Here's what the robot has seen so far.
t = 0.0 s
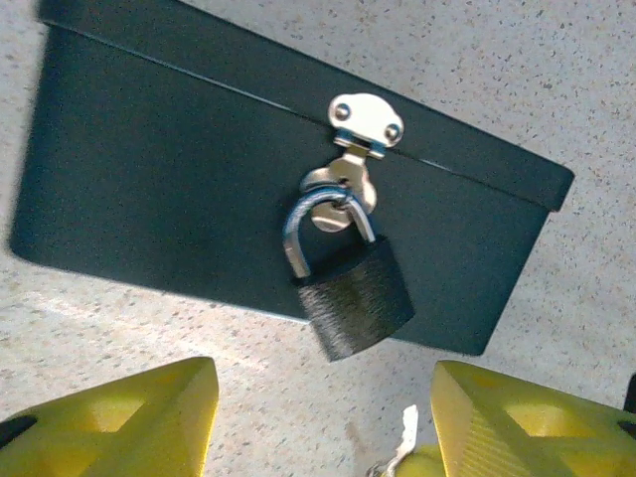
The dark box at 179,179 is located 64 mm from the end effector's fingertips.
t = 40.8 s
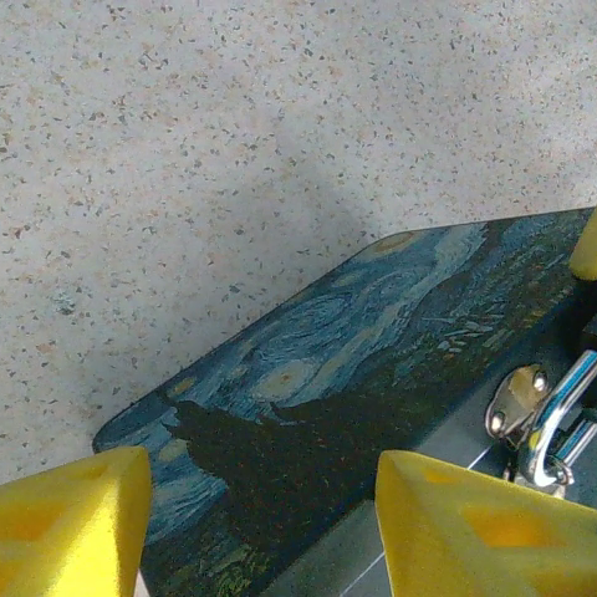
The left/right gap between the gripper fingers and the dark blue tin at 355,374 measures 25 mm to the right.
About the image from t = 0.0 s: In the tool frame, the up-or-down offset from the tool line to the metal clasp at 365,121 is 52 mm up.
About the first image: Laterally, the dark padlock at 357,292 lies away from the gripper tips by 10 mm to the right.
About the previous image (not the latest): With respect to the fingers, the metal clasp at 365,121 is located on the right.
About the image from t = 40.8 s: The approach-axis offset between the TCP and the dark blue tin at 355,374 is 41 mm.
